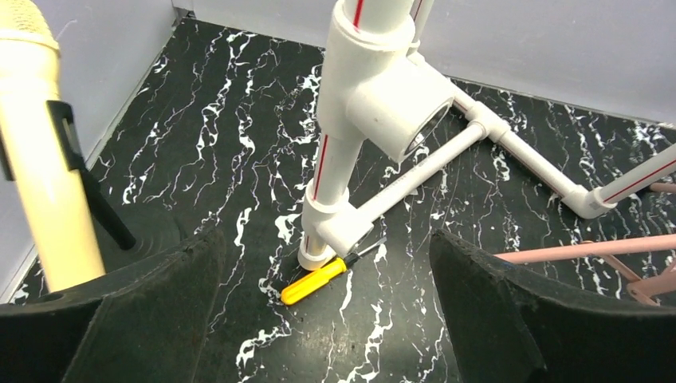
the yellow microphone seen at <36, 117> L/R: left
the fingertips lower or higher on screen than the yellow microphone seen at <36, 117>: lower
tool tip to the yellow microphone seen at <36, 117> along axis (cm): 9
